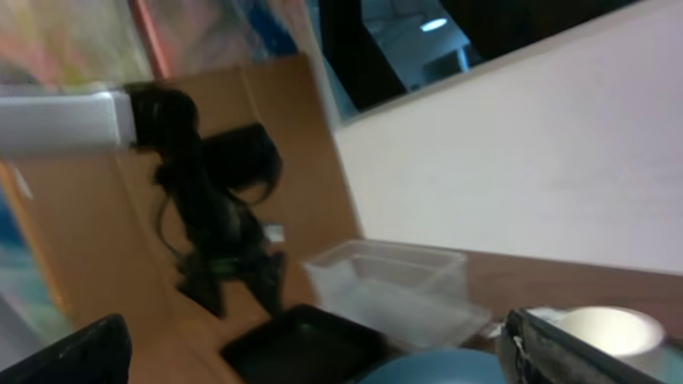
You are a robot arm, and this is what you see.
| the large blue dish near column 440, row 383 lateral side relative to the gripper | right |
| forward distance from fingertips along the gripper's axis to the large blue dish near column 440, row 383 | 24.1 cm |
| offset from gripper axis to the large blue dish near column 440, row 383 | right: 15.2 cm and down: 29.7 cm |
